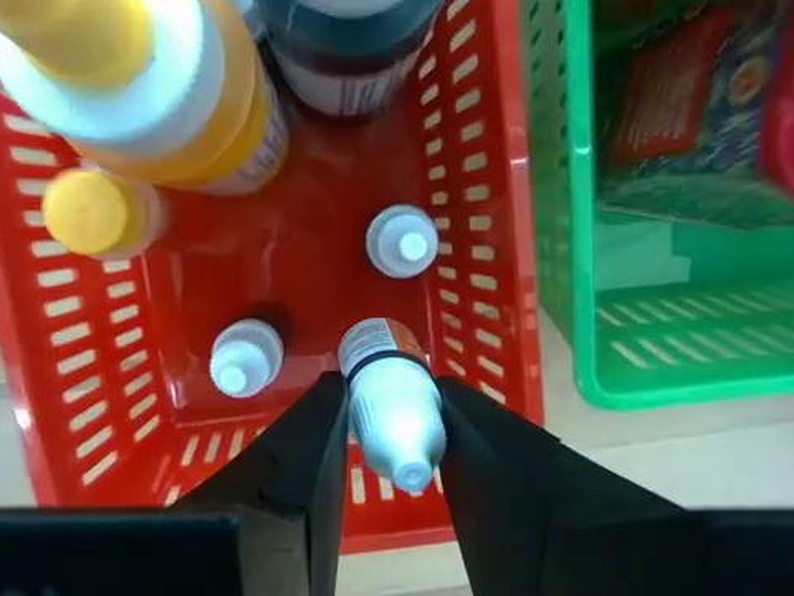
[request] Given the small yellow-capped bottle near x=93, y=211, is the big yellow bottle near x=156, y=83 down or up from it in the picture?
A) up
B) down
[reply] A)
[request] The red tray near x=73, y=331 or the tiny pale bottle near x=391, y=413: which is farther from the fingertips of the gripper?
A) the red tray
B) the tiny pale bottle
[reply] A)
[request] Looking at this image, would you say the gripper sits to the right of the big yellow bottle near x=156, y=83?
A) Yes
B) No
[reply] A)
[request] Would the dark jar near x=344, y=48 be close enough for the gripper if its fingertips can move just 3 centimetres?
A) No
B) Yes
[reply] A)
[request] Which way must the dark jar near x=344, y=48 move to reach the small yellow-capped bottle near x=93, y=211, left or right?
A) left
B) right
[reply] A)
